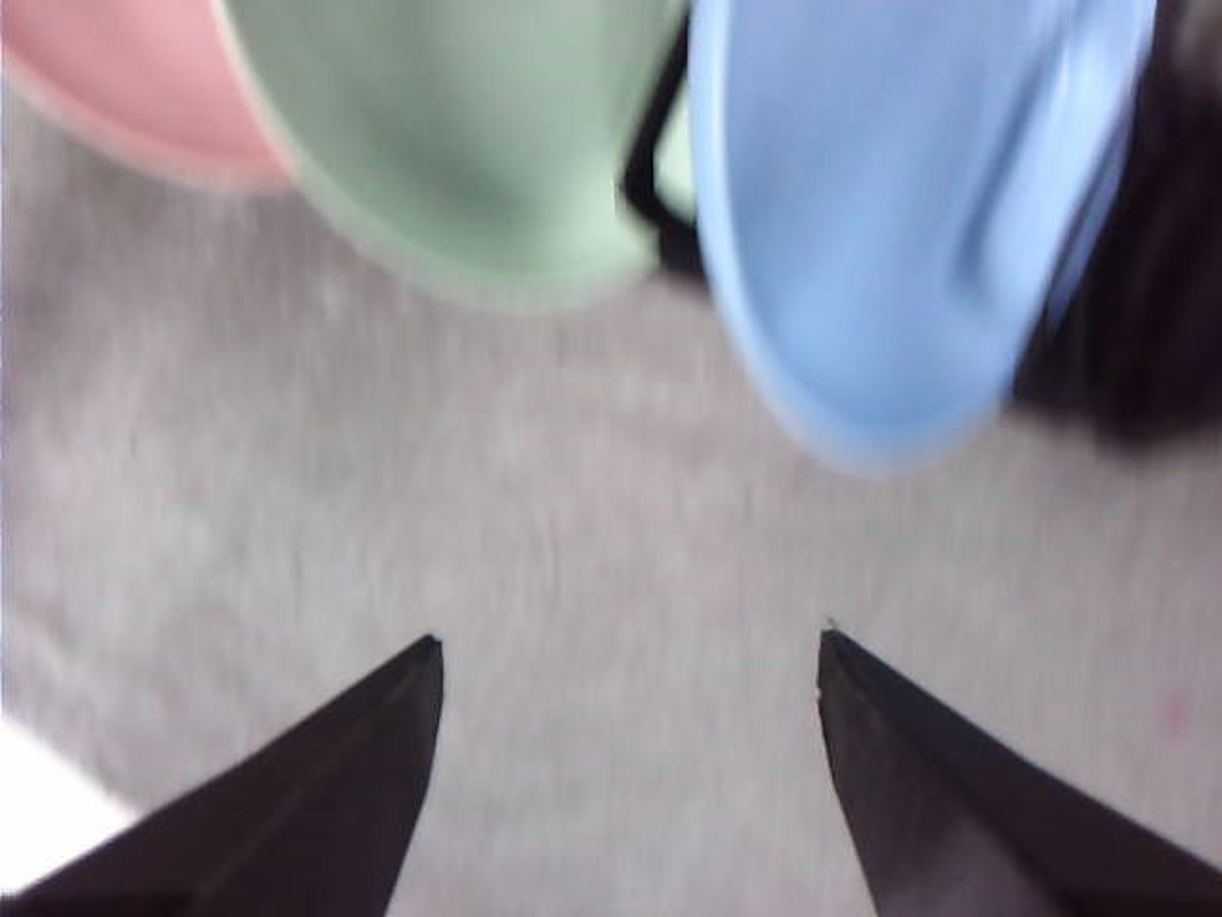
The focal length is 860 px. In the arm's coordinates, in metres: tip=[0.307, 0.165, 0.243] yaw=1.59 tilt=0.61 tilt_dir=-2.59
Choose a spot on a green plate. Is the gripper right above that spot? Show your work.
Green plate: pixel (461, 132)
Where the gripper would land: (815, 616)
Offset right in the image ≈ -0.105 m
Offset up in the image ≈ 0.163 m
Image right, in the arm's axes = (cos(yaw), sin(yaw)) = (cos(1.59), sin(1.59)) = (-0.019, 1.000)
Image up, in the arm's axes = (-sin(yaw), cos(yaw)) = (-1.000, -0.019)
Move = offset right × image right + offset up × image up = -0.105 × (-0.019, 1.000) + 0.163 × (-1.000, -0.019) = (-0.161, -0.108) m
Goal = tip + move = (0.307, 0.165) + (-0.161, -0.108) = (0.146, 0.057) m
Length of the move = √((-0.161)² + (-0.108)²) = 0.194 m
Lined up (within 0.02 m)? 0.194 ≥ 0.02, so no
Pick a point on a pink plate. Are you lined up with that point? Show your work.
Pink plate: pixel (134, 71)
Where the gripper would land: (815, 616)
Offset right in the image ≈ -0.231 m
Offset up in the image ≈ 0.198 m
Image right, in the arm's axes = (cos(yaw), sin(yaw)) = (cos(1.59), sin(1.59)) = (-0.019, 1.000)
Image up, in the arm's axes = (-sin(yaw), cos(yaw)) = (-1.000, -0.019)
Move = offset right × image right + offset up × image up = -0.231 × (-0.019, 1.000) + 0.198 × (-1.000, -0.019) = (-0.194, -0.235) m
Goal = tip + move = (0.307, 0.165) + (-0.194, -0.235) = (0.113, -0.070) m
Length of the move = √((-0.194)² + (-0.235)²) = 0.305 m
Lined up (within 0.02 m)? 0.305 ≥ 0.02, so no
